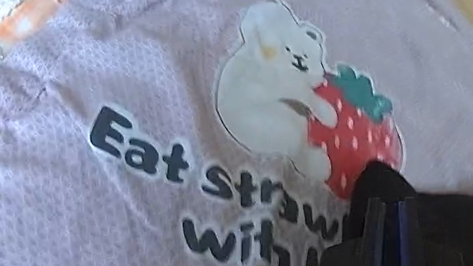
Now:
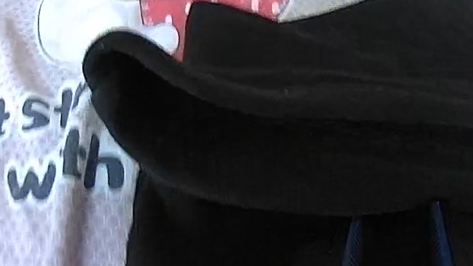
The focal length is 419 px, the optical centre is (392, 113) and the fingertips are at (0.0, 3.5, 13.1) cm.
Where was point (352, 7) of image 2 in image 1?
[442, 194]
